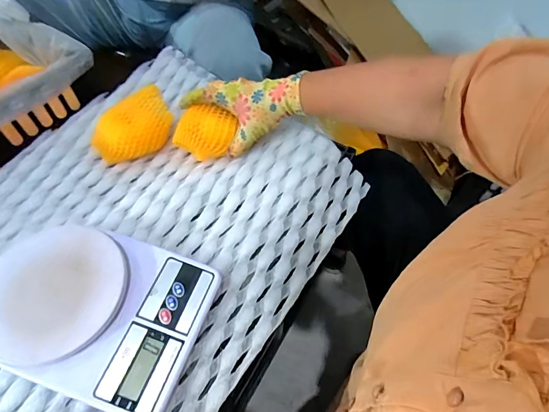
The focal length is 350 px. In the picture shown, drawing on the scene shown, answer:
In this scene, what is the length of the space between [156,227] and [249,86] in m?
0.214

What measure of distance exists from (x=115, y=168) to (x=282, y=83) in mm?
255

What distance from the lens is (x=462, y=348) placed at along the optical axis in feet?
0.725

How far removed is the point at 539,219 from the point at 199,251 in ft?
1.075

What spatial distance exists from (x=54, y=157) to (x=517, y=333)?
55.1 centimetres

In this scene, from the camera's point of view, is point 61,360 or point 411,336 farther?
point 61,360

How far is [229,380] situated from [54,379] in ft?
0.506

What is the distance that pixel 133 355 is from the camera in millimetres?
339

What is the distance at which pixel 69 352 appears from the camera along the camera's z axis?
0.327 m

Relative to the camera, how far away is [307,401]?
765 millimetres

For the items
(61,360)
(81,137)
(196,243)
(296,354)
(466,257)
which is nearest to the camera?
(466,257)

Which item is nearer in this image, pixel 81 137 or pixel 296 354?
pixel 81 137

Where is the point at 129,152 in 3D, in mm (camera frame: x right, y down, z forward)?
(-190, -71, 469)

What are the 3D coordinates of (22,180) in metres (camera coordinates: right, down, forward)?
(-0.327, -0.033, 0.467)

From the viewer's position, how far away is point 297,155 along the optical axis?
0.483 m

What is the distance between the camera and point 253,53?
0.626m

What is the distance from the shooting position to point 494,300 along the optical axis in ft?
0.714

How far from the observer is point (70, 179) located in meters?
0.474

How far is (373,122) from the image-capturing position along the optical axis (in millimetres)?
412

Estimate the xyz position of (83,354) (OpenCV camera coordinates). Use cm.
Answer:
(-17.4, 13.5, 32.9)

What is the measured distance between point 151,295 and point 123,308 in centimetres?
2.9

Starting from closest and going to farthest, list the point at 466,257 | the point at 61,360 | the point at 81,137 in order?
1. the point at 466,257
2. the point at 61,360
3. the point at 81,137

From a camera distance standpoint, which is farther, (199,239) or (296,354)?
(296,354)
